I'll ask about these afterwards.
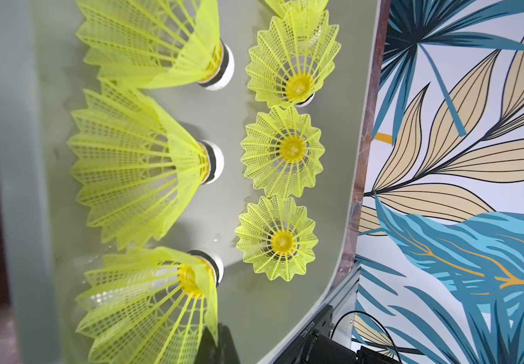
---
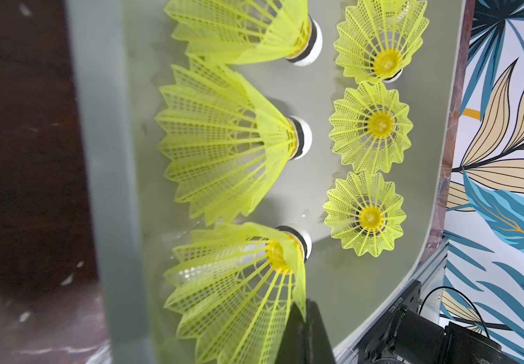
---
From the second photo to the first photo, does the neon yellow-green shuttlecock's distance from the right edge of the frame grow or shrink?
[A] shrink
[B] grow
B
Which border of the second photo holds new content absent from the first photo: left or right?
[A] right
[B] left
B
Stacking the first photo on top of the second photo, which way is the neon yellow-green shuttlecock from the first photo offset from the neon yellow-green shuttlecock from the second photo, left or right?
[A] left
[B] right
A
